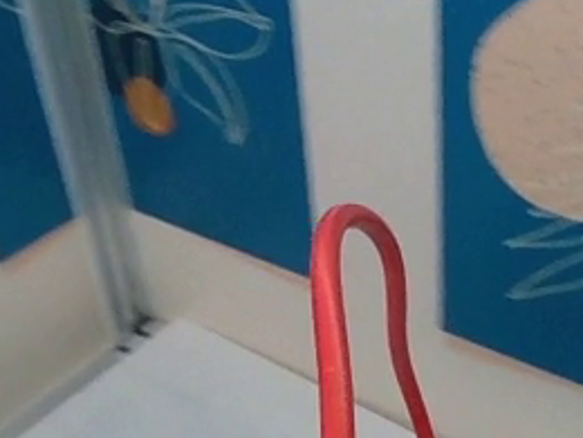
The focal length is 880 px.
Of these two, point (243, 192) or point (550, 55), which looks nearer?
point (550, 55)

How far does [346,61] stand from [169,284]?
0.401 meters

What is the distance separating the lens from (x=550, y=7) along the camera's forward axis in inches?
20.66

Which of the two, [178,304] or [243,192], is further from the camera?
[178,304]

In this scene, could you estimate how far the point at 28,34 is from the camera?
81.5cm

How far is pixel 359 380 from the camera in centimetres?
82.5

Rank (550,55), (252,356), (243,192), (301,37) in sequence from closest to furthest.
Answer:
1. (550,55)
2. (301,37)
3. (243,192)
4. (252,356)

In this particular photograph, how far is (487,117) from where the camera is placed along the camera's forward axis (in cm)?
59.2

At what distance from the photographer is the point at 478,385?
2.388 feet

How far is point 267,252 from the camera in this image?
821 mm

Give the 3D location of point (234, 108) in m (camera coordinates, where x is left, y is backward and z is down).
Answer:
(0.048, -0.753, -0.094)

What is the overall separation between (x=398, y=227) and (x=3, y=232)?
15.65 inches

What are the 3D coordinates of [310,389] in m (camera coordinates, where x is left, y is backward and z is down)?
(-0.019, -0.862, 0.166)

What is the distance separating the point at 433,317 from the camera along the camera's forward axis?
72.3 cm

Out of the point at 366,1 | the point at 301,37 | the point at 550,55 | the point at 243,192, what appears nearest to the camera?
the point at 550,55

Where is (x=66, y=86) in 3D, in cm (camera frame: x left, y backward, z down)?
(21.5, -85.1, -12.7)

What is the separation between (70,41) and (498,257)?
0.447 metres

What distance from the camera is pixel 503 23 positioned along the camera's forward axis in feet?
1.804

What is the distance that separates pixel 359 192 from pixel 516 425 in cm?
23.2

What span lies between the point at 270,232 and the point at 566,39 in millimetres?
356

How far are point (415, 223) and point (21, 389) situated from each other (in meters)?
0.487

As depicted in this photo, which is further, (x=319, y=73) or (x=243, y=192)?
(x=243, y=192)

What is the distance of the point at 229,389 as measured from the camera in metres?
0.873
